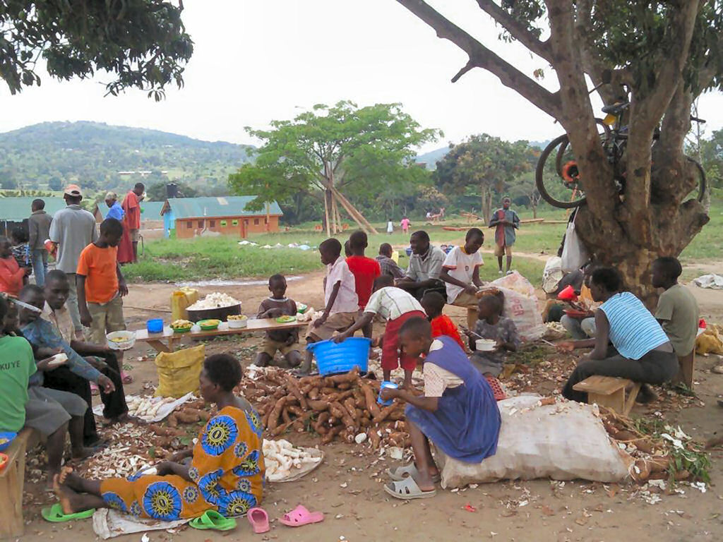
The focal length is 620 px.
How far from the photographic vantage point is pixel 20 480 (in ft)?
11.7

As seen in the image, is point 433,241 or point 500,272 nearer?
point 500,272

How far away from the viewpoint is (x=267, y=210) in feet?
124

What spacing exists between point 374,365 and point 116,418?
2574 mm

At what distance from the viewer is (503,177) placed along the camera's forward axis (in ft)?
122

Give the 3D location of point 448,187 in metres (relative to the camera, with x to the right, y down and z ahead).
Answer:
(5.80, -5.57, 41.06)

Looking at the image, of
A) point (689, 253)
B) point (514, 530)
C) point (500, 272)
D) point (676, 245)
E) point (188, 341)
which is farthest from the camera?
point (689, 253)

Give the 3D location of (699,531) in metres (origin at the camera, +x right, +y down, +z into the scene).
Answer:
(1.80, 1.39, 3.29)

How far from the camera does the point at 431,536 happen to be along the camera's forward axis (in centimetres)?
335

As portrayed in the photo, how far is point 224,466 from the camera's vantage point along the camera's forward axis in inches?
138

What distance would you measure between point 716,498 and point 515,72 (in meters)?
4.11

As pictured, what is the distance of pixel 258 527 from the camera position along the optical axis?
136 inches

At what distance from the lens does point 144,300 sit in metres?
11.4

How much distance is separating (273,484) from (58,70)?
18.9ft

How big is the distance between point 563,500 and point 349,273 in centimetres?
326

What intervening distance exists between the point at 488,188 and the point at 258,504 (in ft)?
119

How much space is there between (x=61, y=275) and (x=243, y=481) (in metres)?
2.44

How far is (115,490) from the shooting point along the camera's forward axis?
11.8ft

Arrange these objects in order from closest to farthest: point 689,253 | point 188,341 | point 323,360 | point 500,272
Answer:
point 323,360, point 188,341, point 500,272, point 689,253

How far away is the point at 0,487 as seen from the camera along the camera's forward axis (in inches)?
133

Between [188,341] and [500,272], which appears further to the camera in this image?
[500,272]

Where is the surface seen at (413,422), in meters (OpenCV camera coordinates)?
(0.33, 0.98, 3.98)

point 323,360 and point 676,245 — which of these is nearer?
point 323,360
